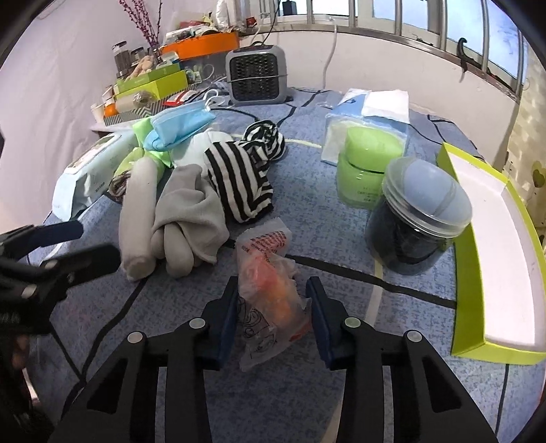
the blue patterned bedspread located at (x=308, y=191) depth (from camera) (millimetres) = 190
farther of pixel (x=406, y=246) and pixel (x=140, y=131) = pixel (x=140, y=131)
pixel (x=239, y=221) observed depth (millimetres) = 155
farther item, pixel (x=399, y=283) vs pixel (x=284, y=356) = pixel (x=399, y=283)
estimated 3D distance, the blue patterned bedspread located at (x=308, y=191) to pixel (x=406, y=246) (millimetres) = 104
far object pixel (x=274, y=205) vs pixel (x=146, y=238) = pixel (x=274, y=205)
